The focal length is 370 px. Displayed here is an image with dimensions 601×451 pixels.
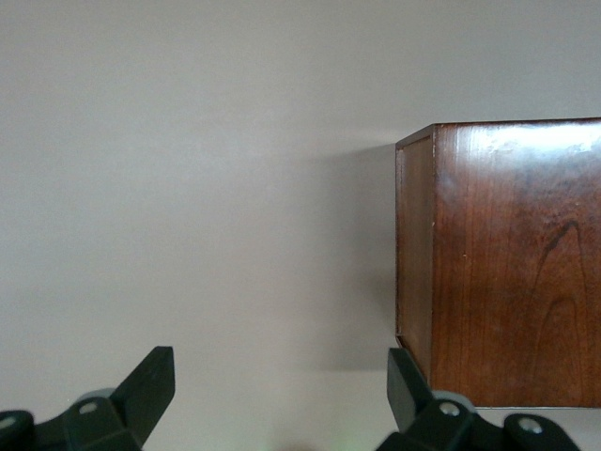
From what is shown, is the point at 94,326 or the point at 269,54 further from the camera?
the point at 94,326

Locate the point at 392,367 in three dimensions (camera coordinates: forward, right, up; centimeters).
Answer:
(14.1, 3.5, -5.4)

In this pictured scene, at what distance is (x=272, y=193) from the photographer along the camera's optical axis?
63.3 cm

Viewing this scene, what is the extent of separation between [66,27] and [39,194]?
0.953 feet

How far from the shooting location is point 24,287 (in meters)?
0.68

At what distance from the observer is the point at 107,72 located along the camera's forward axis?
61.9 cm

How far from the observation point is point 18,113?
0.64 meters

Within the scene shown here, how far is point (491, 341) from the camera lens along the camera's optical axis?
43.5 cm

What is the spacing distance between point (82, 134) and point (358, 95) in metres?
0.48

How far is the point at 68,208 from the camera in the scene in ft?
2.14

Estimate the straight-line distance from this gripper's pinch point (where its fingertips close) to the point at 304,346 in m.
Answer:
0.52

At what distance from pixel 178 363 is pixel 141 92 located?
1.613 ft

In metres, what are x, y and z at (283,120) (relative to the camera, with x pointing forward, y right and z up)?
(0.616, -0.034, 0.184)

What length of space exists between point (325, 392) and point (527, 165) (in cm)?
50.6

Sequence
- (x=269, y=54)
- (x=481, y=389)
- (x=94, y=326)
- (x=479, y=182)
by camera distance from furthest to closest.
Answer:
1. (x=94, y=326)
2. (x=269, y=54)
3. (x=481, y=389)
4. (x=479, y=182)

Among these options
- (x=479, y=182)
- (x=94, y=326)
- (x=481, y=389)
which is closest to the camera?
(x=479, y=182)

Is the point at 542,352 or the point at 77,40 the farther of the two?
the point at 77,40

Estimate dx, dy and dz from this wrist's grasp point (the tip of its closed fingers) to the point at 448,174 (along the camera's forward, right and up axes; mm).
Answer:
(248, 175, 125)

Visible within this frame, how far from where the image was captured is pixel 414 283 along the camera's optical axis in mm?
514

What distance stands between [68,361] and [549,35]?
1023 millimetres

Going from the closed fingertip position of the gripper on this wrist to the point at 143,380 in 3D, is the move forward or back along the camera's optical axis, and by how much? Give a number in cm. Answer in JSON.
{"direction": "back", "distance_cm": 3.8}

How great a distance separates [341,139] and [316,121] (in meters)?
0.05

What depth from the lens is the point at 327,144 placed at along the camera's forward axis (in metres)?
0.62

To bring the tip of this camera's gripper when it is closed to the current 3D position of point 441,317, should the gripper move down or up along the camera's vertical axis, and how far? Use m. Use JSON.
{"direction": "down", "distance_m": 0.043}

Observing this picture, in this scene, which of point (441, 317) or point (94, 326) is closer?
point (441, 317)

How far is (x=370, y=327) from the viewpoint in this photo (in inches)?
25.75

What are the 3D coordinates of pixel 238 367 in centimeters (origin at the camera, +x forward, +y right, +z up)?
(67.6, -12.2, -25.8)
